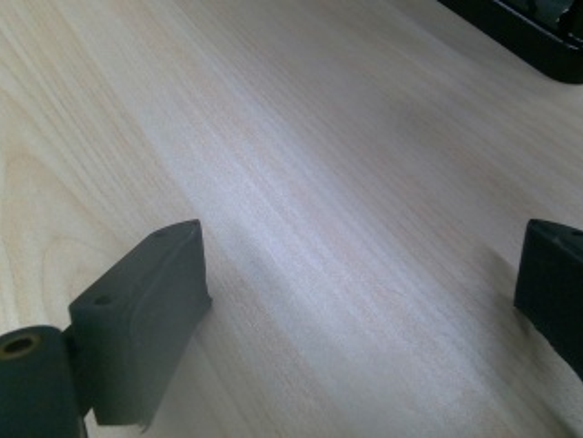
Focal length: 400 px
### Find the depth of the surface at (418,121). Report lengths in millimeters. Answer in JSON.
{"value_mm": 127}

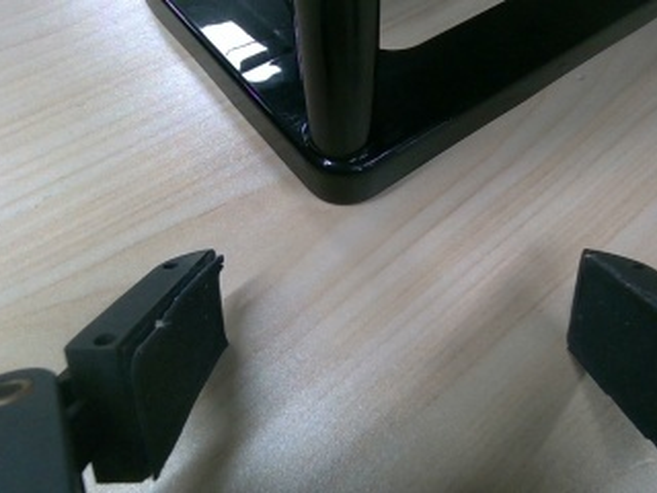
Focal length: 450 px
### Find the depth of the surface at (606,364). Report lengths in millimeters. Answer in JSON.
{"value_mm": 77}

